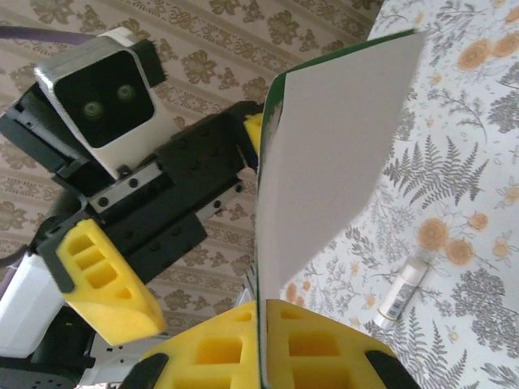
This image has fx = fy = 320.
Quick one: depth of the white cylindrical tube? about 38.0cm
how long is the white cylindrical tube about 9.9cm
